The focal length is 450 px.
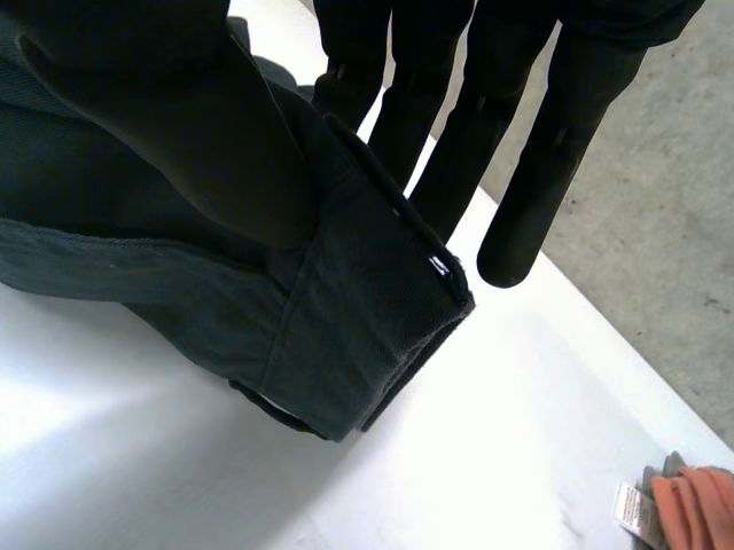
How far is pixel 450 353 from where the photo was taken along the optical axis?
1.131 ft

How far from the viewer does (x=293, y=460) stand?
21.5cm

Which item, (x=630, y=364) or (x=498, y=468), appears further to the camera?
(x=630, y=364)

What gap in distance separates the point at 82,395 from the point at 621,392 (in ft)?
1.62

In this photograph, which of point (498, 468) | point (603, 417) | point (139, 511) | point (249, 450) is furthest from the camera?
point (603, 417)

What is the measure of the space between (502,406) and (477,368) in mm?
33

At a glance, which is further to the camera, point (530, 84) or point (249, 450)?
point (530, 84)

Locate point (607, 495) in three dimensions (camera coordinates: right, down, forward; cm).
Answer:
(18.5, 17.0, 33.9)

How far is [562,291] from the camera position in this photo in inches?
22.90

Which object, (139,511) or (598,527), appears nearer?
(139,511)

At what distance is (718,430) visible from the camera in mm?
565

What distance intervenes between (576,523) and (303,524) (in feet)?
0.68

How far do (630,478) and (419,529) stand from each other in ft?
0.80

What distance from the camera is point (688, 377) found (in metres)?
0.57

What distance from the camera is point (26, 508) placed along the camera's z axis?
15.2cm

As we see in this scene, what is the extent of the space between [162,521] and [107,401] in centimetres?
5.4

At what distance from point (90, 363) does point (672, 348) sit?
0.65 m

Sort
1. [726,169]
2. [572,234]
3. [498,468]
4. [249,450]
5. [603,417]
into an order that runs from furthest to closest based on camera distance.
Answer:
[572,234], [726,169], [603,417], [498,468], [249,450]

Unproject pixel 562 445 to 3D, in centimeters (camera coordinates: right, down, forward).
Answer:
(15.5, 13.5, 34.9)

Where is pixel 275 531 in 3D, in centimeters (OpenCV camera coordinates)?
(-3.7, 11.0, 18.9)

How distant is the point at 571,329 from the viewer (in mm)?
513

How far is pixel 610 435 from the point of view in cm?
40.0

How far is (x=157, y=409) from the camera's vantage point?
7.68 inches
